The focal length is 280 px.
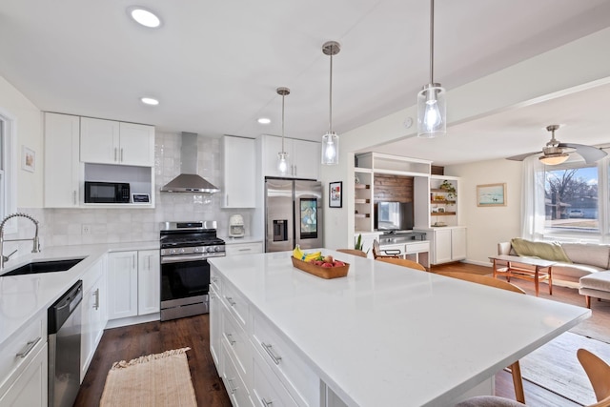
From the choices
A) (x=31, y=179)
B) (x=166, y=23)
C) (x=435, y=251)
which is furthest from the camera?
(x=435, y=251)

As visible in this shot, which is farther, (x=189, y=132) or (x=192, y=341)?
(x=189, y=132)

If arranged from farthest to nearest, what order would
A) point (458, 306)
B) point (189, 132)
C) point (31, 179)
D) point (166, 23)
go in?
point (189, 132) > point (31, 179) > point (166, 23) > point (458, 306)

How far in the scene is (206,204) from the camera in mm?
4125

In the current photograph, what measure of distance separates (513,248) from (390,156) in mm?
2878

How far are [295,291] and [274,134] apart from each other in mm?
2940

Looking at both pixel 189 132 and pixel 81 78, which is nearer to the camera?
pixel 81 78

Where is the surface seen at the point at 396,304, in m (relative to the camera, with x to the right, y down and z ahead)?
(0.40, 0.45, 1.23)

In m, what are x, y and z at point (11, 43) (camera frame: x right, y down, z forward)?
(-1.84, -1.01, 1.75)

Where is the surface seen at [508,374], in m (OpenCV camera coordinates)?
(1.64, 1.37, 2.25)

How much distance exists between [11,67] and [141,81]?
847 millimetres

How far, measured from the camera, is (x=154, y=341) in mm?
2775

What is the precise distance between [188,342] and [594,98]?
4.50 m

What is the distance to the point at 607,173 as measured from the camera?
15.4 feet

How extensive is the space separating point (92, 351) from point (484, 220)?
23.7 ft

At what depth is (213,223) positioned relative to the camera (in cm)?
407

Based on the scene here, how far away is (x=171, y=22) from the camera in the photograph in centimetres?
157

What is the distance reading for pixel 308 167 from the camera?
4.28m

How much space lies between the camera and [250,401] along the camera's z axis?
1393 millimetres

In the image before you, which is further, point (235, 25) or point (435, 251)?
point (435, 251)

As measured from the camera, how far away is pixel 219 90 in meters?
2.47

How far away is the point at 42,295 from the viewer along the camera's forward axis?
1.44 meters

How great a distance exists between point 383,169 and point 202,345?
14.6 ft
